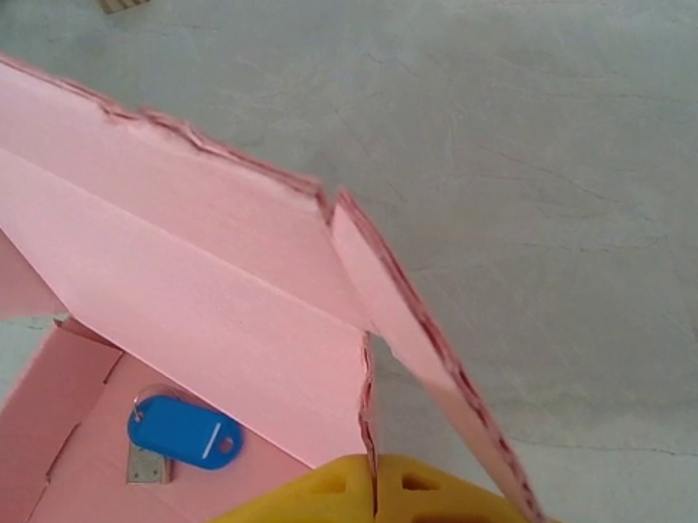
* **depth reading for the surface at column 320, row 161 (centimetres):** 26.0
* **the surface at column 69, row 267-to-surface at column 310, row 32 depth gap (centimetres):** 12.7
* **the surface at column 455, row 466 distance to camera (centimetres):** 20.4
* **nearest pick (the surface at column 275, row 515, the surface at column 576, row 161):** surface at column 275, row 515
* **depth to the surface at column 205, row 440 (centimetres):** 21.5
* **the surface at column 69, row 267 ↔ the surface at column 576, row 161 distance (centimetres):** 19.1
